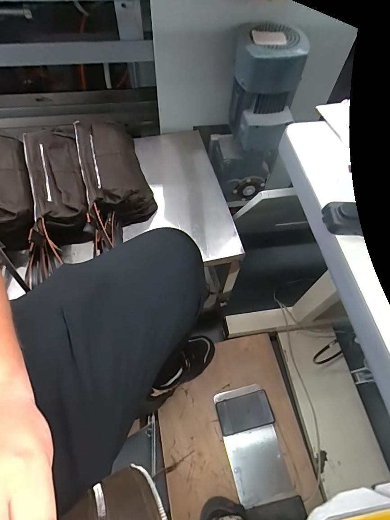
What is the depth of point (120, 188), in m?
0.628
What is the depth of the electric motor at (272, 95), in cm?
66.9
